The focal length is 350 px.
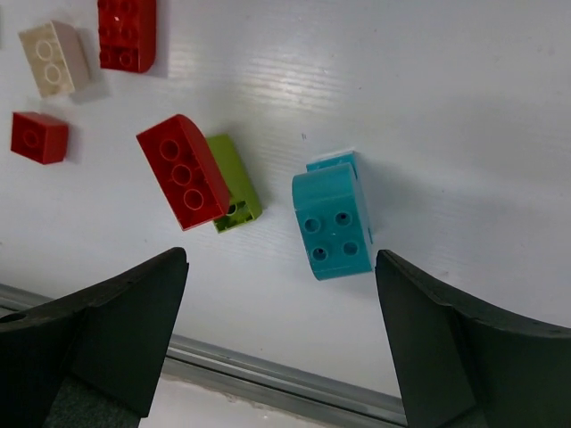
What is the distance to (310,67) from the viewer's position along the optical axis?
0.231 m

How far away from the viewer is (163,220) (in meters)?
0.286

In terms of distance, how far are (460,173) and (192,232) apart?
0.205 metres

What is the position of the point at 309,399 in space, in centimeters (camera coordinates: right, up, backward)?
(1.4, -16.6, -30.6)

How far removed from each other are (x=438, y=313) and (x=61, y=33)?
11.59 inches

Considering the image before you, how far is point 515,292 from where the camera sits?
9.68 inches

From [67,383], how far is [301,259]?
0.206 m

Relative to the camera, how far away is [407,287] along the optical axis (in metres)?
0.108

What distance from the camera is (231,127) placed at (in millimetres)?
254

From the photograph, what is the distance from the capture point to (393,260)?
0.414ft

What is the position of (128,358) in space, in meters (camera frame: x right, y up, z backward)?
(-0.047, -0.042, -0.099)

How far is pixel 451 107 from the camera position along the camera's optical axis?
0.726 feet

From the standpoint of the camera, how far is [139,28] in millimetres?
230

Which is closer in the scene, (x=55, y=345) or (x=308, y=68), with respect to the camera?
(x=55, y=345)

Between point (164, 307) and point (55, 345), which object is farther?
point (164, 307)

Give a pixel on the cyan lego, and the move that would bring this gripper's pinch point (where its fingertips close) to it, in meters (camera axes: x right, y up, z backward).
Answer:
[331, 222], offset (0.025, 0.014, -0.028)

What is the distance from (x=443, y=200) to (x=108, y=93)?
259mm

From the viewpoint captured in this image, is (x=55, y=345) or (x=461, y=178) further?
(x=461, y=178)
